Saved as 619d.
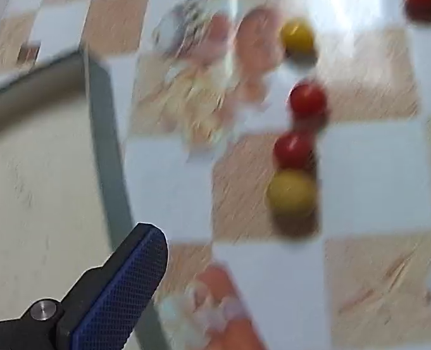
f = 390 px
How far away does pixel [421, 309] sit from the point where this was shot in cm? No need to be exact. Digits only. 18
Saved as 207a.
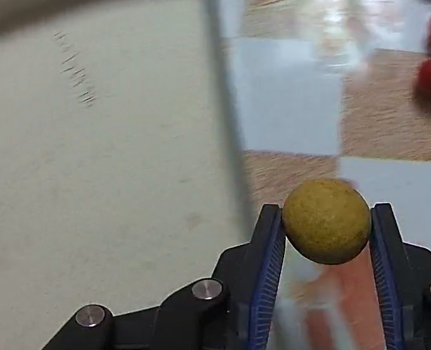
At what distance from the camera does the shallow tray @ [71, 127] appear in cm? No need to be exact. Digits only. 22
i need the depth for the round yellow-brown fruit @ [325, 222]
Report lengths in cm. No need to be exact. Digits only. 11
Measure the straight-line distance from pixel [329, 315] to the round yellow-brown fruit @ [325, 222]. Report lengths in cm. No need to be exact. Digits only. 10
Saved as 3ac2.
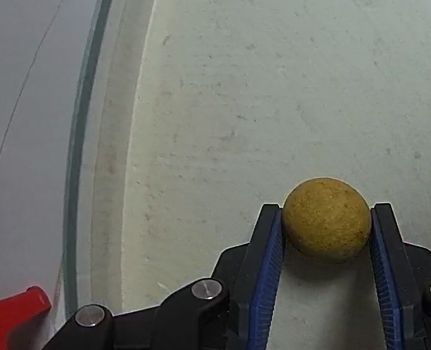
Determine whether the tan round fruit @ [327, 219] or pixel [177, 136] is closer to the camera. tan round fruit @ [327, 219]
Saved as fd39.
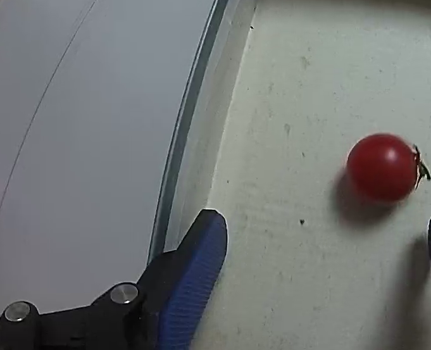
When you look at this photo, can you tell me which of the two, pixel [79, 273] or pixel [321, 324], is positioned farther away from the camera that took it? pixel [79, 273]
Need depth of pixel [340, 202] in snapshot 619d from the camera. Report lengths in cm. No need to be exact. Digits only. 21
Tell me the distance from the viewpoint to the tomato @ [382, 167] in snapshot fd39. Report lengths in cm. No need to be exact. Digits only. 11
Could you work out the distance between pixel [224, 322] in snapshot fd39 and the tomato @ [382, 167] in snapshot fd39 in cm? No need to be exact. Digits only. 8
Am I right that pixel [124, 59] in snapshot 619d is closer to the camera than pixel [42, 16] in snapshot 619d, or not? Yes
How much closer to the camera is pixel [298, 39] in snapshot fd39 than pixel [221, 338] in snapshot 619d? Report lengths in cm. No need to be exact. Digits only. 7
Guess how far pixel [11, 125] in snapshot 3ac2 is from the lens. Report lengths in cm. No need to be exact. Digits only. 93
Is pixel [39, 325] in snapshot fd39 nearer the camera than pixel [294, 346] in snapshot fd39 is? Yes
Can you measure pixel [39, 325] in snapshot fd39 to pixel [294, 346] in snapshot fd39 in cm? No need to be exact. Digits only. 9
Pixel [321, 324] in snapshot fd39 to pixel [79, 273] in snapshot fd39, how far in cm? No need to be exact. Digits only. 81
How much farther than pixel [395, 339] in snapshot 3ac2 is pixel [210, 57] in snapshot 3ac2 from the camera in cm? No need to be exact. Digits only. 8
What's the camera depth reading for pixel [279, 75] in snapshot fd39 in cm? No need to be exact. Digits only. 14
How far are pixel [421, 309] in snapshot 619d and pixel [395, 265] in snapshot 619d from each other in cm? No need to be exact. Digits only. 3
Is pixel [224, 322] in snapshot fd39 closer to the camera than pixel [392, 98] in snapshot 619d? Yes
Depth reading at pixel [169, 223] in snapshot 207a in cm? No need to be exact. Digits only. 20
